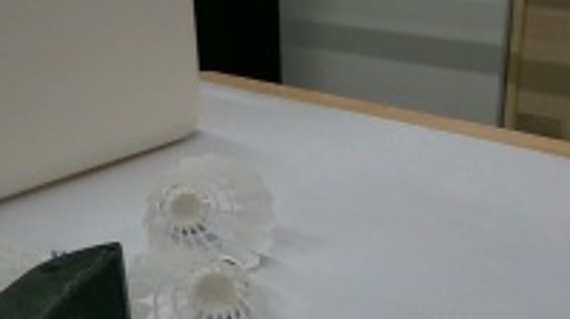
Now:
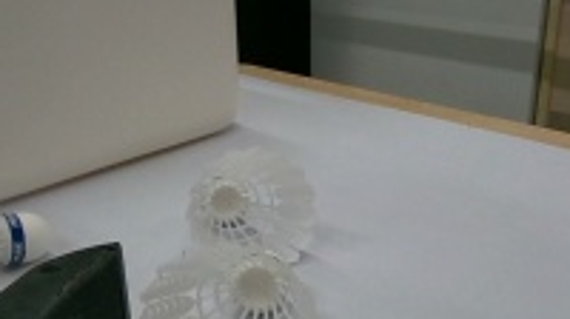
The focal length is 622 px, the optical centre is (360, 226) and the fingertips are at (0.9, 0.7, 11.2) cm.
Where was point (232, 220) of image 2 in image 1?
[192, 227]
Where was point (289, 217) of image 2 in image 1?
[248, 223]
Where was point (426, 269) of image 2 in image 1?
[387, 271]
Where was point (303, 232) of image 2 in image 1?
[263, 236]
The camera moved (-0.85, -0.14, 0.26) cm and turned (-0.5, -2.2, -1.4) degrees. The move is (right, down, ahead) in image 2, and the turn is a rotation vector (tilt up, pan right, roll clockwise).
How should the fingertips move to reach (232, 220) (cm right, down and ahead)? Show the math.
Same point in image 1: (192, 227)
Lens distortion: small
Without the rotation = (192, 227) rotated by (0.5, 2.2, 1.4) degrees = (217, 218)
Parallax in x = 217 - 232 = -15 px
Pixels from centre = 217 - 360 = -143 px
Depth = (focal length * move right - pixels from centre * move ahead) / parallax = (622 * (-0.85) - (-143) * 0.26) / (-15) = (-528.7 - (-37.18)) / (-15) = -491.52 / (-15) = 32.8 cm
Right of the camera = (x - centre x) * depth / focal length = (232 - 360) * 32.8 / 622 = -6.7 cm
Down from the camera = (y - centre y) * depth / focal length = (220 - 226) * 32.8 / 622 = -0.3 cm
Offset = (right, down, depth) - fingertips = (-6.7, -0.3, 32.8) - (0.9, 0.7, 11.2) = (-7.6, -1.0, 21.6) cm
Would the fingertips close on that exact spot? no
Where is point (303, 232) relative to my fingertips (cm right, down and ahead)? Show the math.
Same point in image 1: (263, 236)
Lens distortion: small
Without the rotation = (263, 236) rotated by (0.5, 2.2, 1.4) degrees = (287, 228)
Parallax in x = 287 - 303 = -16 px
Pixels from centre = 287 - 360 = -73 px
Depth = (focal length * move right - pixels from centre * move ahead) / parallax = (622 * (-0.85) - (-73) * 0.26) / (-16) = (-528.7 - (-18.98)) / (-16) = -509.72 / (-16) = 31.9 cm
Right of the camera = (x - centre x) * depth / focal length = (303 - 360) * 31.9 / 622 = -2.9 cm
Down from the camera = (y - centre y) * depth / focal length = (232 - 226) * 31.9 / 622 = 0.3 cm
Offset = (right, down, depth) - fingertips = (-2.9, 0.3, 31.9) - (0.9, 0.7, 11.2) = (-3.8, -0.4, 20.7) cm
Would the fingertips close on that exact spot? no
